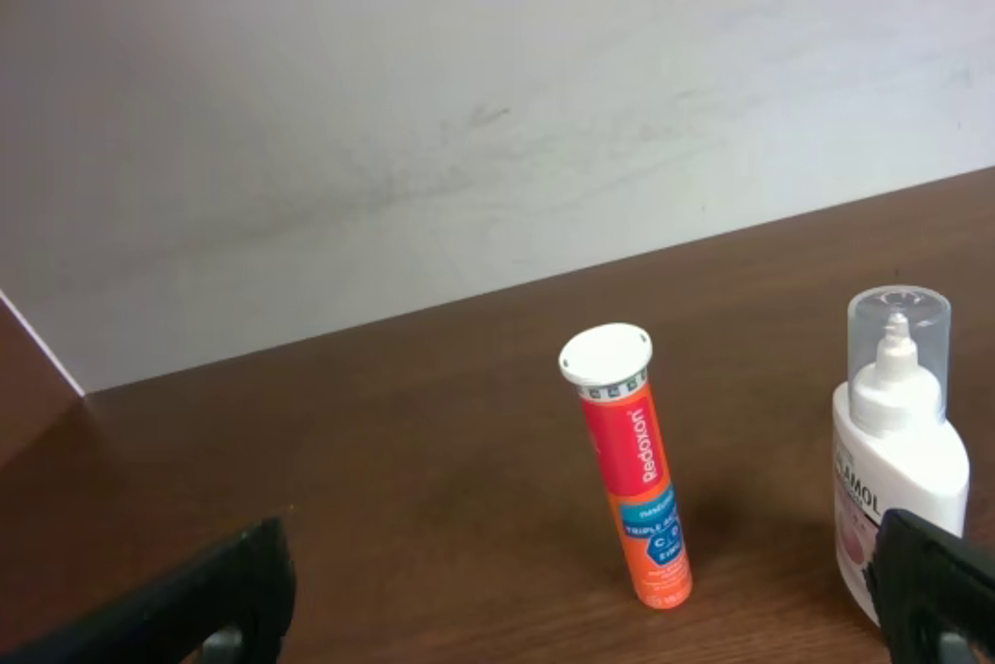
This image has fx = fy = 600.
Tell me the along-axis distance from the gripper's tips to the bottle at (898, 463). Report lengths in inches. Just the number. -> 3.5
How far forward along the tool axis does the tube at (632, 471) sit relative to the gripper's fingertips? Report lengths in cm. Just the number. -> 11.4
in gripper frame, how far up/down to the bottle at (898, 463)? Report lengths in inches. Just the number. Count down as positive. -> 2.1
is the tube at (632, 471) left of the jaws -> No
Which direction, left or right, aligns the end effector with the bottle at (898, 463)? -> right
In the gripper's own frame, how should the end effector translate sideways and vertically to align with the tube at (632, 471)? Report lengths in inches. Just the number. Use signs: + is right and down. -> [0.7, 3.1]
